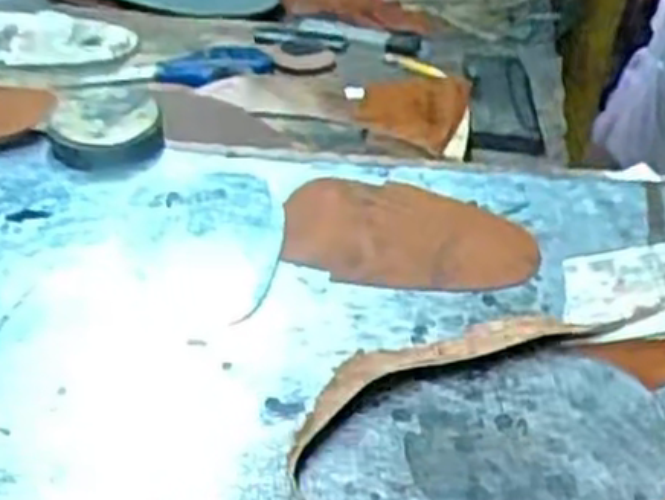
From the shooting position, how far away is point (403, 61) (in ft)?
3.07

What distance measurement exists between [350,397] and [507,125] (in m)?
0.34

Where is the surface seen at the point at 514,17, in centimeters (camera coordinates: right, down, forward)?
(17.9, -22.8, 106.1)

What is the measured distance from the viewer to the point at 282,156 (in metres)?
0.75

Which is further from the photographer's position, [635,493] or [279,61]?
[279,61]

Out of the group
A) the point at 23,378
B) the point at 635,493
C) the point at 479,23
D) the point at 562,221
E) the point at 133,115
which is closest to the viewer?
the point at 635,493

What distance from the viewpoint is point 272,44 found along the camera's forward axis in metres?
0.94

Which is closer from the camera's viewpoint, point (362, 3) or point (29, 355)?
point (29, 355)

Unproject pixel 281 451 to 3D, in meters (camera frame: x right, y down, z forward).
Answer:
(-0.025, 0.100, 0.529)

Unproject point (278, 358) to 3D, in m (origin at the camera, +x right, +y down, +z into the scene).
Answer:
(-0.029, 0.059, 0.583)

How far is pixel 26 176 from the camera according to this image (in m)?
0.71

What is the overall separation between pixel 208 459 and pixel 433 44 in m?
0.55

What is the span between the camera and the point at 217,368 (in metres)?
0.57

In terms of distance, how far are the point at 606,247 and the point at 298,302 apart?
19.2 cm

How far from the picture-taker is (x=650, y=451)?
1.735 feet

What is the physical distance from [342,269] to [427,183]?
10.2 centimetres

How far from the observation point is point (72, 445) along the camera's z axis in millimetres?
525

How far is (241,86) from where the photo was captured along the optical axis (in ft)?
2.83

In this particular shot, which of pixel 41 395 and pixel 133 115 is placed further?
pixel 133 115

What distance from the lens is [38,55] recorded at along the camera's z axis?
0.92 m

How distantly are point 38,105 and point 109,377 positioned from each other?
32.1cm

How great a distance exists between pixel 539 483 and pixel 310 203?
0.853 feet

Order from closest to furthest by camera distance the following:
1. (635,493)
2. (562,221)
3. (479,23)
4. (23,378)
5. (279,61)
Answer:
(635,493)
(23,378)
(562,221)
(279,61)
(479,23)
